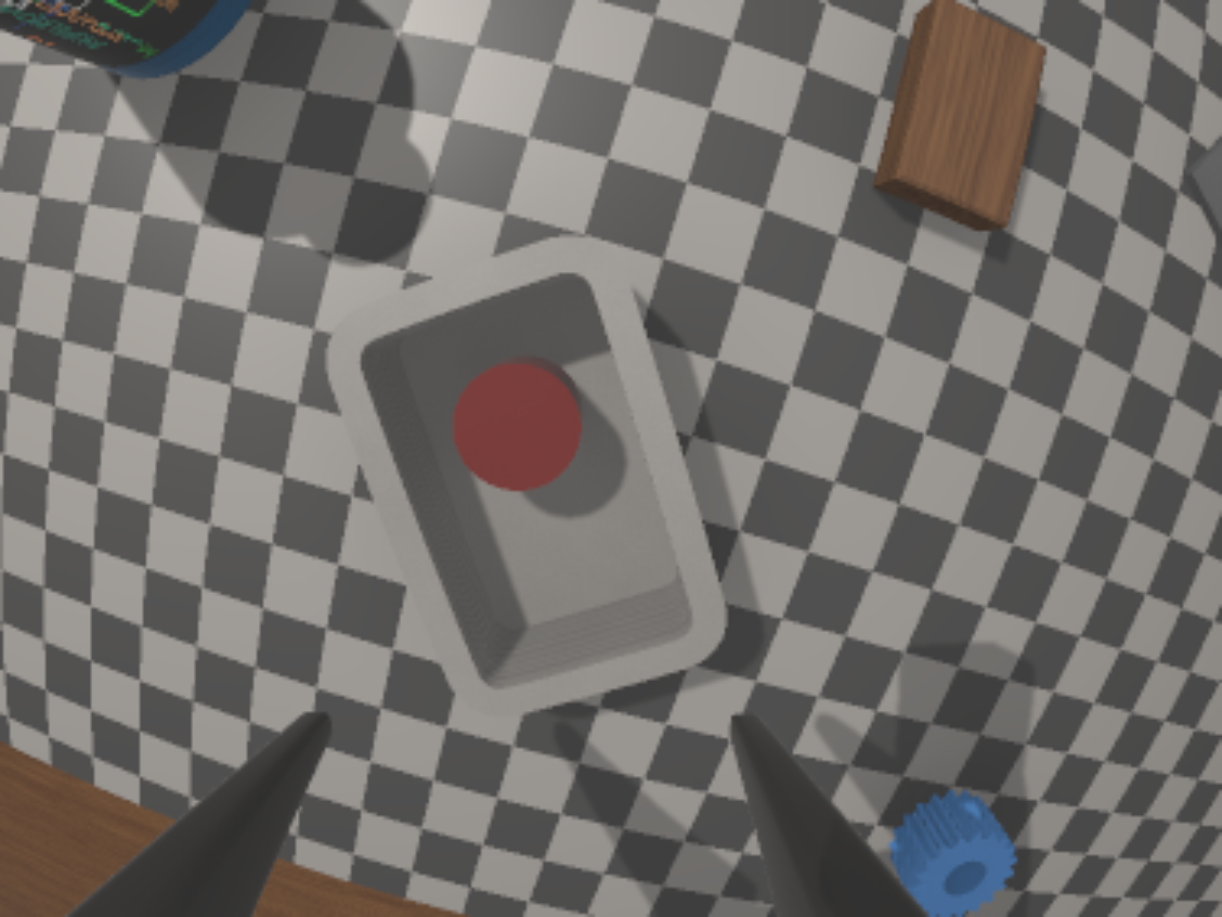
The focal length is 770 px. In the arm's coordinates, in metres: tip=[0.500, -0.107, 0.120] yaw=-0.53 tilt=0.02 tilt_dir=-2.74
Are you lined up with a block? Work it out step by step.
Block: pixel (960, 115)
Spot straight below the gripper: (552, 563)
Error right in the image ≈ 0.099 m
Error up in the image ≈ 0.117 m
Image right, in the arm's axes = (cos(yaw), sin(yaw)) = (cos(-0.53), sin(-0.53)) = (0.863, -0.506)
Image up, in the arm's axes = (-sin(yaw), cos(yaw)) = (0.506, 0.863)
Move = error right × image right + error up × image up = 0.099 × (0.863, -0.506) + 0.117 × (0.506, 0.863) = (0.145, 0.051) m
Target = tip + move = (0.500, -0.107) + (0.145, 0.051) = (0.645, -0.056) m
Distance to move = √(0.145² + 0.051²) = 0.154 m
Lined up (within 0.02 m)? 0.154 ≥ 0.02, so no
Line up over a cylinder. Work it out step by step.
Cylinder: pixel (518, 424)
Spot straight below the gripper: (552, 563)
Error right in the image ≈ -0.005 m
Error up in the image ≈ 0.041 m
Image right, in the arm's axes = (cos(yaw), sin(yaw)) = (cos(-0.53), sin(-0.53)) = (0.863, -0.506)
Image up, in the arm's axes = (-sin(yaw), cos(yaw)) = (0.506, 0.863)
Move = error right × image right + error up × image up = -0.005 × (0.863, -0.506) + 0.041 × (0.506, 0.863) = (0.016, 0.038) m
Target = tip + move = (0.500, -0.107) + (0.016, 0.038) = (0.516, -0.069) m
Distance to move = √(0.016² + 0.038²) = 0.041 m
Lined up to begin with (within 0.02 m)? 0.041 ≥ 0.02, so no
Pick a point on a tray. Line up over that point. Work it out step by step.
Tray: pixel (560, 547)
Spot straight below the gripper: (552, 563)
Error right in the image ≈ 0.002 m
Error up in the image ≈ 0.005 m
Image right, in the arm's axes = (cos(yaw), sin(yaw)) = (cos(-0.53), sin(-0.53)) = (0.863, -0.506)
Image up, in the arm's axes = (-sin(yaw), cos(yaw)) = (0.506, 0.863)
Move = error right × image right + error up × image up = 0.002 × (0.863, -0.506) + 0.005 × (0.506, 0.863) = (0.004, 0.003) m
Target = tip + move = (0.500, -0.107) + (0.004, 0.003) = (0.504, -0.104) m
Distance to move = √(0.004² + 0.003²) = 0.005 m
Lined up to begin with (within 0.02 m)? 0.005 < 0.02, so yes
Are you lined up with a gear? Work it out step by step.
Gear: pixel (944, 847)
Spot straight below the gripper: (552, 563)
Error right in the image ≈ 0.117 m
Error up in the image ≈ -0.085 m
Image right, in the arm's axes = (cos(yaw), sin(yaw)) = (cos(-0.53), sin(-0.53)) = (0.863, -0.506)
Image up, in the arm's axes = (-sin(yaw), cos(yaw)) = (0.506, 0.863)
Move = error right × image right + error up × image up = 0.117 × (0.863, -0.506) + (-0.085) × (0.506, 0.863) = (0.058, -0.133) m
Target = tip + move = (0.500, -0.107) + (0.058, -0.133) = (0.558, -0.240) m
Distance to move = √(0.058² + (-0.133)²) = 0.145 m
Lined up (within 0.02 m)? 0.145 ≥ 0.02, so no
